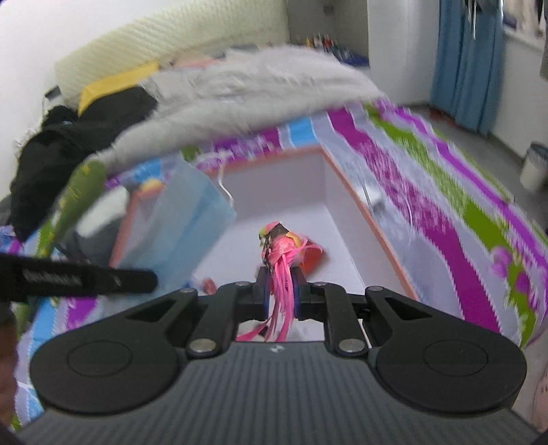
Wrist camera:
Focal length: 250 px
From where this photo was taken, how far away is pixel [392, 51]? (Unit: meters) 1.428 meters
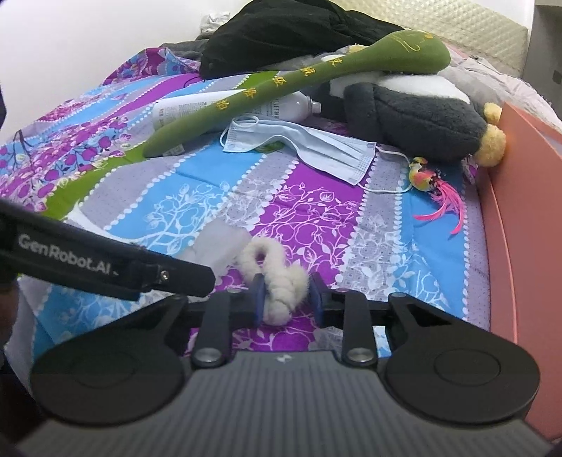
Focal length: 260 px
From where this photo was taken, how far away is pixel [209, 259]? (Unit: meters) 0.164 meters
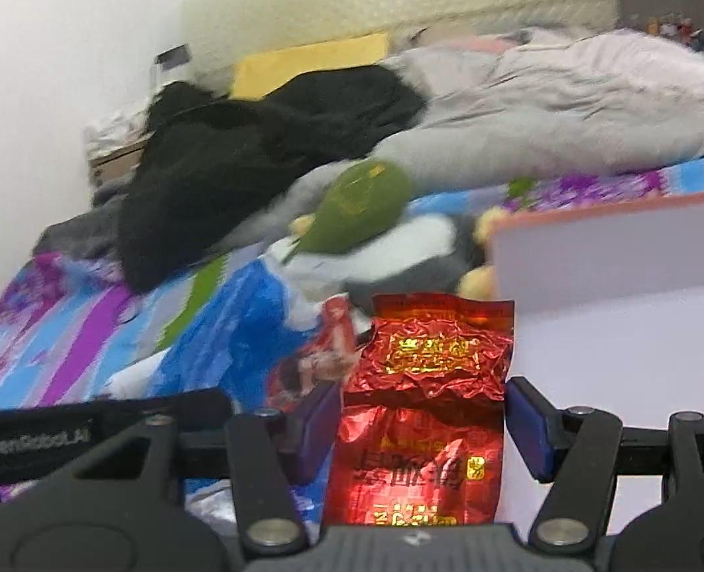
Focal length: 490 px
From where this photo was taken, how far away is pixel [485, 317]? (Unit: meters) 0.155 meters
